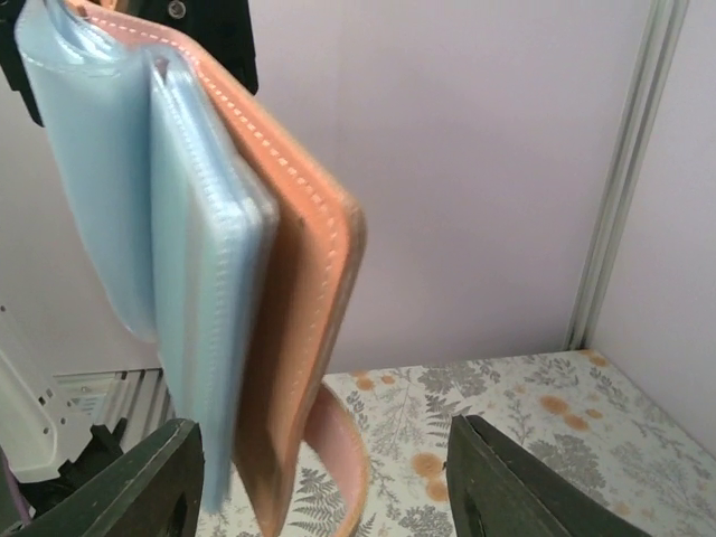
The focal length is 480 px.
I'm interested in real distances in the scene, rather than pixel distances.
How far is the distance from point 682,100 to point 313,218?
0.778 meters

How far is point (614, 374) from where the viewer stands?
2.677 feet

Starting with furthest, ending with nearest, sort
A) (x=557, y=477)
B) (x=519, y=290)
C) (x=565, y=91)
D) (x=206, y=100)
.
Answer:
1. (x=519, y=290)
2. (x=565, y=91)
3. (x=206, y=100)
4. (x=557, y=477)

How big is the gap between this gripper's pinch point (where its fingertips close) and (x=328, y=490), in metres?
0.550

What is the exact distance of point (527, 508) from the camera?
2.53 inches

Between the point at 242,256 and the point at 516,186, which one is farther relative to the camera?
the point at 516,186

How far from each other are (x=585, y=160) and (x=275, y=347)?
0.783 metres

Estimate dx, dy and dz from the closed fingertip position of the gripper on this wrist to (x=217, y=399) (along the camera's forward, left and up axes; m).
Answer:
(0.005, 0.024, 0.007)

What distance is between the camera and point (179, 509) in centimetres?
8.2

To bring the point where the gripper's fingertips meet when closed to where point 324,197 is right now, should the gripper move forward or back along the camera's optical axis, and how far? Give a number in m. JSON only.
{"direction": "back", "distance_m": 0.020}

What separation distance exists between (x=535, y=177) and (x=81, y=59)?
745 mm

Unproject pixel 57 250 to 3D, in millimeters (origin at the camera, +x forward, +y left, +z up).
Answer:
(663, 437, 27)

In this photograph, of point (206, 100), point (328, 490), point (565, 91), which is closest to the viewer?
point (206, 100)

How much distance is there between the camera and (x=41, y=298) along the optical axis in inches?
27.10

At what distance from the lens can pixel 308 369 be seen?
8.4 cm

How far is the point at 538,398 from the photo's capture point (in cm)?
75.7

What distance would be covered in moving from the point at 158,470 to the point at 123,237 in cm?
7.6

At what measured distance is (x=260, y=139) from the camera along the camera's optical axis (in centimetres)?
8.6

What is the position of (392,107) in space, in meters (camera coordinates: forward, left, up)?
(0.668, -0.045, 0.221)

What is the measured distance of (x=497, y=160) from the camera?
0.733 meters

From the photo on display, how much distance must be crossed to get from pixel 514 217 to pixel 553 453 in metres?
0.350

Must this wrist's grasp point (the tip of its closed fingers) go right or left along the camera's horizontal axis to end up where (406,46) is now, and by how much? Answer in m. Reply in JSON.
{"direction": "right", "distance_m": 0.068}

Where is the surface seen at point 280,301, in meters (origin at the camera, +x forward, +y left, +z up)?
(0.087, 0.014, -0.006)

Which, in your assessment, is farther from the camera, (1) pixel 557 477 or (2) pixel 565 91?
(2) pixel 565 91

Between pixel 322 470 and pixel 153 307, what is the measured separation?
20.92 inches

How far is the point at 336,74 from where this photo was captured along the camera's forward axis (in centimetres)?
63.5
